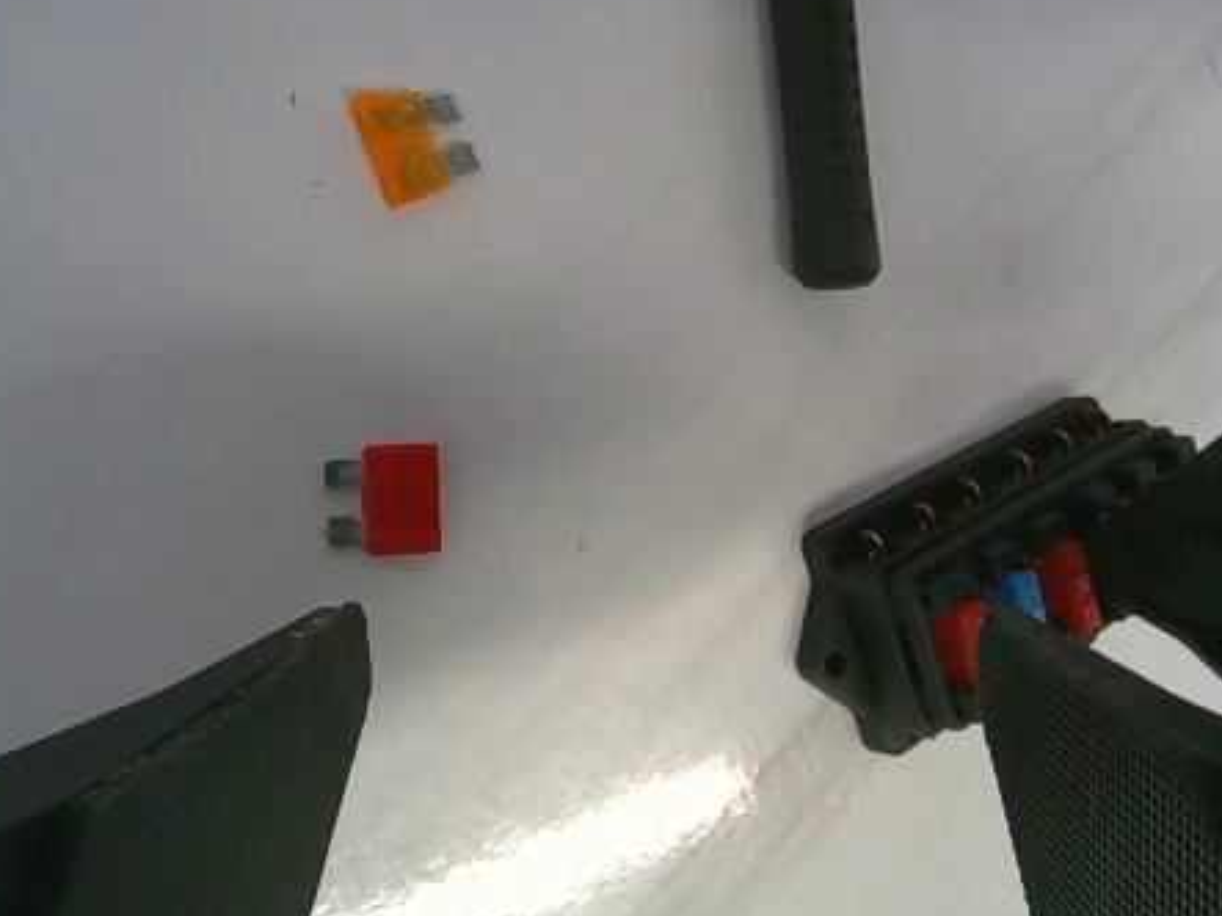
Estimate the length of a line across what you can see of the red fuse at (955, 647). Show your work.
Actual span ~ 1.6 cm
Opposite edges: (950, 682), (962, 603)
Span in the image = sqrt((962 - 950)**2 + (682 - 603)**2) = 80 px
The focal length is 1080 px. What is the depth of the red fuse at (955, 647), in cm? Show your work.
Depth = focal length * actual span / span in the image = 1080 * 1.6 / 80 = 21.6 cm
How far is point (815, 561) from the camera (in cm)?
22.6
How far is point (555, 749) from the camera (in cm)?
20.1
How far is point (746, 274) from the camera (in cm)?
22.3
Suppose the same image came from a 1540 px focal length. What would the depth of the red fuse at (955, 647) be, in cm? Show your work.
Depth = focal length * actual span / span in the image = 1540 * 1.6 / 80 = 30.8 cm
